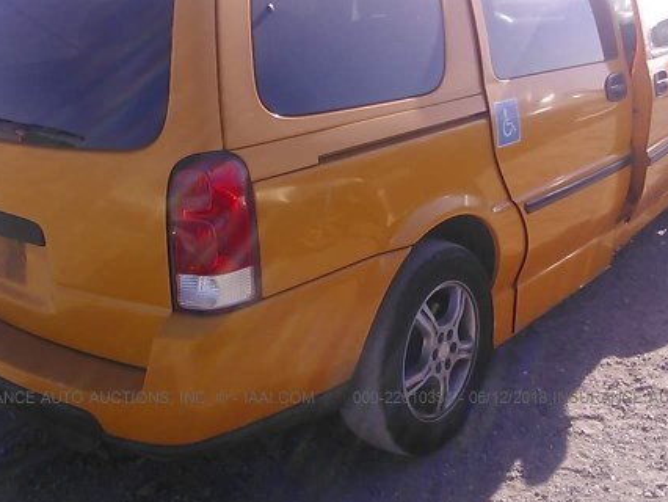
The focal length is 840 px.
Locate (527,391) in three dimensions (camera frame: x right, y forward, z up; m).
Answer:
(0.81, 3.50, -0.58)

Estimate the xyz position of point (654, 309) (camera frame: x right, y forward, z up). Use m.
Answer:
(1.63, 4.25, -0.30)

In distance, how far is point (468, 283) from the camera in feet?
9.72

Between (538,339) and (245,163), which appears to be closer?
(245,163)

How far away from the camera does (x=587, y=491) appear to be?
2.87 metres

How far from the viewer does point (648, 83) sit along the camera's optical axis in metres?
3.84

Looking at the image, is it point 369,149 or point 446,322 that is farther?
point 446,322

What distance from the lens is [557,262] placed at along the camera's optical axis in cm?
354

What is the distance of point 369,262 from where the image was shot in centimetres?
251

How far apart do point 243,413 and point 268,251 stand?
466mm

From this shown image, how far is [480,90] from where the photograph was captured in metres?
2.87

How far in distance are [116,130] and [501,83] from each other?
144cm

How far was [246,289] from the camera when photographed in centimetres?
220

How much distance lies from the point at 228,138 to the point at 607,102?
2127mm

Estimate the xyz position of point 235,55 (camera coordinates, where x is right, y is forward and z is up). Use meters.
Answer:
(-0.25, 2.15, 0.51)

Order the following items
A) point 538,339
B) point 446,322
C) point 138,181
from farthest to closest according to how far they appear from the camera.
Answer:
point 538,339 → point 446,322 → point 138,181

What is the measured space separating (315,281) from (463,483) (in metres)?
1.05

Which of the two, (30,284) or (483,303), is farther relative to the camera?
(483,303)

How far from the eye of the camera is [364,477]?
2.96 m

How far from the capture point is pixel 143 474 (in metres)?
2.97

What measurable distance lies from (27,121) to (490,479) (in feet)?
6.29

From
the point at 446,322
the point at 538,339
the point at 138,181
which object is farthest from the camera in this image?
the point at 538,339

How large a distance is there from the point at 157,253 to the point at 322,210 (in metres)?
0.46
